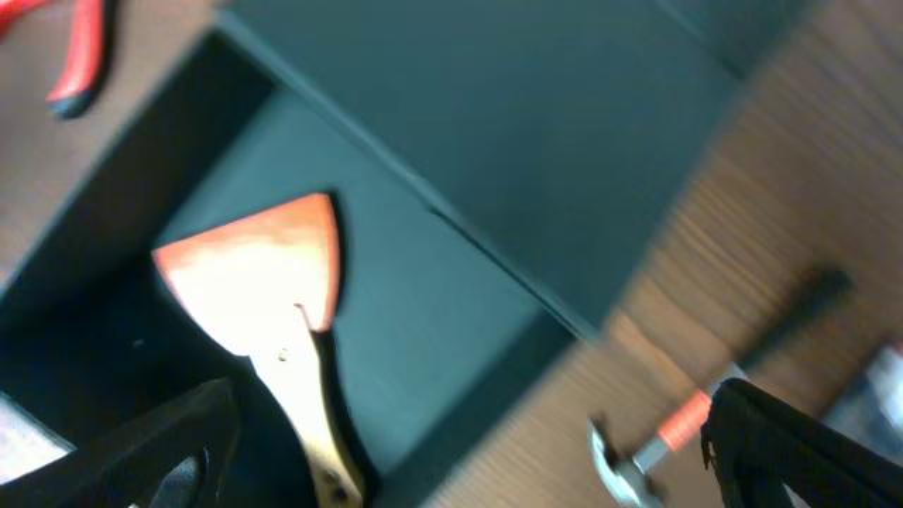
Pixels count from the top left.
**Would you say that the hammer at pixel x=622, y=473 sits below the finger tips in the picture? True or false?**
True.

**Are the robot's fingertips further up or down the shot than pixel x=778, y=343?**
Down.

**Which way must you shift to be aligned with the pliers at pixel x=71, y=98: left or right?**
left

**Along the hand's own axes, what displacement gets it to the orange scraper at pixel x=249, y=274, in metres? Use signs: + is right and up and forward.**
-0.110, -0.045, 0.151

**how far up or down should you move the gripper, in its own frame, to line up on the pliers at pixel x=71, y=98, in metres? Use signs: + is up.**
0.045

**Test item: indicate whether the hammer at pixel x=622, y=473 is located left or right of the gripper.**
right

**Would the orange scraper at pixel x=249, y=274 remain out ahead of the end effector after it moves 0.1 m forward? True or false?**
True.

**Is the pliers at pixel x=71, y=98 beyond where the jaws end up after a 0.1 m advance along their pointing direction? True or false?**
True.

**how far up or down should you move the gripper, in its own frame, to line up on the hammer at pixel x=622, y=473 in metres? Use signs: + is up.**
-0.157

